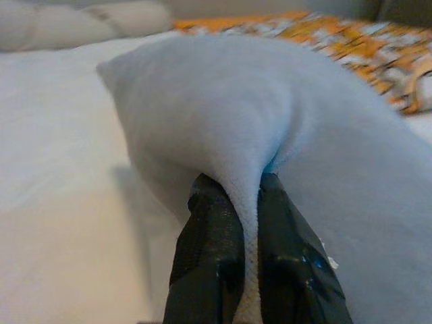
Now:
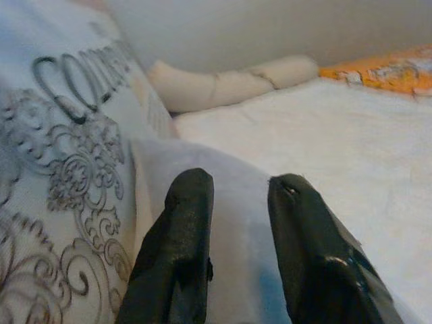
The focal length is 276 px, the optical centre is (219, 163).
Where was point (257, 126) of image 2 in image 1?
[77, 77]
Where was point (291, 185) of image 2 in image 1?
on the gripper
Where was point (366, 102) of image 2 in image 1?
hidden
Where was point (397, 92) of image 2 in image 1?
hidden
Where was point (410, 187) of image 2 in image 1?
hidden
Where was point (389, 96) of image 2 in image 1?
hidden
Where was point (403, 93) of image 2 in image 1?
hidden
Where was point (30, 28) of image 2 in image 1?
out of view
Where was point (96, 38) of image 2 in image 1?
out of view
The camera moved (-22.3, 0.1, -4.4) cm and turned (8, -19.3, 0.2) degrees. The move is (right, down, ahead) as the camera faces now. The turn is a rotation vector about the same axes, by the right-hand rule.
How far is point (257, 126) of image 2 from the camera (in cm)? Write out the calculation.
In image 1: (77, 77)
Lens distortion: small
With the camera's turn undone = (77, 77) rotated by (-8, 19.3, -0.2) degrees = (183, 125)
Parallax in x = 183 − 257 = -74 px
Pixels from centre = 183 − 219 = -36 px
Depth = (focal length × move right − pixels from centre × move ahead) / parallax = (276 × (-22.3) − (-36) × (-4.4)) / (-74) = (-6154.8 − 158.4) / (-74) = -6313.2 / (-74) = 85.3 cm
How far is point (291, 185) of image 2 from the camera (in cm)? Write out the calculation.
In image 1: it moves with the camera, so can't triangulate
Depth ≈ 8.4 cm
